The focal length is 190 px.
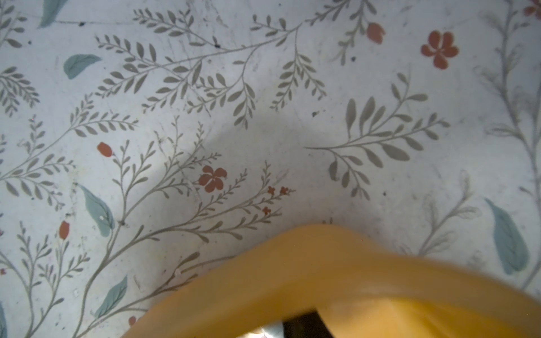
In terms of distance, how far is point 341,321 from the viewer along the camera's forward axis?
0.311ft

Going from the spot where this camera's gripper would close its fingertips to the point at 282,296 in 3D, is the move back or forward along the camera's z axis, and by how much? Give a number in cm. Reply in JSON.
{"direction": "back", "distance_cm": 1.8}

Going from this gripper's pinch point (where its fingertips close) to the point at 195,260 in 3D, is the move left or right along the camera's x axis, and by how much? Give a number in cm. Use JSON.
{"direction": "left", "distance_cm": 3.5}

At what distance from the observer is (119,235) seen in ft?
0.351

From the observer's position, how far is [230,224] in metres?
0.101

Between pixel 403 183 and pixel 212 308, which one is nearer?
pixel 212 308

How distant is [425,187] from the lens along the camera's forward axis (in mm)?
93

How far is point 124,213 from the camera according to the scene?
107mm

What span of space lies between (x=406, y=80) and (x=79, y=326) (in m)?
0.218

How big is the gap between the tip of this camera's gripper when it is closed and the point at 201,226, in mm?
38

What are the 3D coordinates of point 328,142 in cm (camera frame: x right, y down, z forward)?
(3.4, -1.1, 9.7)

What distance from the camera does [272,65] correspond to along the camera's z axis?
99mm

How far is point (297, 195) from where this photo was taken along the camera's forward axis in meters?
0.098

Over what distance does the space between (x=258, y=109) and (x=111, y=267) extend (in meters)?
0.117

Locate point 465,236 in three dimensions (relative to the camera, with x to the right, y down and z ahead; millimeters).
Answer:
(99, 32, 91)

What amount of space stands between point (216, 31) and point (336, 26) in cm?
6.2

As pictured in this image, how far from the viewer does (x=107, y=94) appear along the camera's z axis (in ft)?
0.350

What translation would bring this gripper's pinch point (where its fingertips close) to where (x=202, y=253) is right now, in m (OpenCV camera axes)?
(-0.031, -0.005, 0.009)

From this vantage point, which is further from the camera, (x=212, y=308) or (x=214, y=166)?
(x=214, y=166)

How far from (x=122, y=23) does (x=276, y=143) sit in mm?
107

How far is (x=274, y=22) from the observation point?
0.324 ft

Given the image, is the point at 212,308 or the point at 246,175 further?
the point at 246,175

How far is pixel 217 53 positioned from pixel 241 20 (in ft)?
0.065

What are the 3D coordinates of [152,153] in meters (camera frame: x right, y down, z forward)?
(-0.060, -0.006, 0.105)

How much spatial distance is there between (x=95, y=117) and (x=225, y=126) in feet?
0.246
